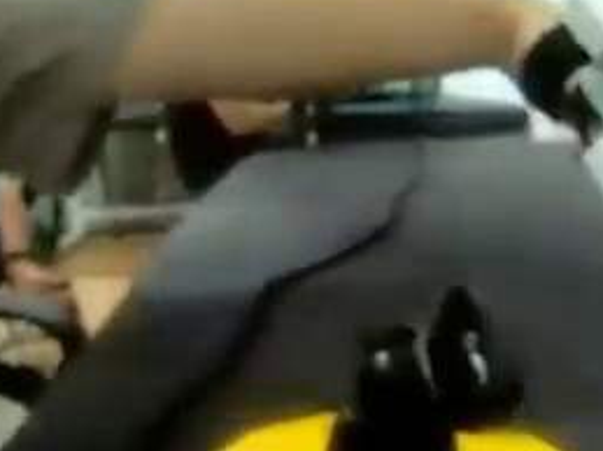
Question: How far from the camera would you say the surface at column 294, row 208 is? I need it in centimeters. No need to be exact.
Answer: I'd estimate 40 cm.

Question: Between the surface at column 208, row 298 and the surface at column 338, row 342, how far is it? I need it in centimeters. No need to be exact.
Answer: They're about 8 cm apart.

Question: For the log: distance between the surface at column 569, row 273 and the surface at column 294, row 208? I need it in centimeters. No need to be exact.
Answer: 23 cm or so.

Question: Need to know the nearer one: the surface at column 396, row 163 or the surface at column 483, row 249.
Answer: The surface at column 483, row 249 is closest.

Question: Is the surface at column 287, row 238 nearer to the camera than the surface at column 338, row 342, or the other way round?
Answer: The surface at column 338, row 342 is the nearer one.

Question: The surface at column 208, row 298 is how far from the camera? I need it in centimeters. No need to be exact.
Answer: Estimated at 25 cm.

Question: Let me know the depth of the surface at column 569, row 273. I need it in centimeters. No need to be exact.
Answer: I'd say 23 cm.

Question: how far is it the surface at column 287, row 238 to the surface at column 483, row 249
I need it in centimeters. No need to be exact.
Answer: 13 cm

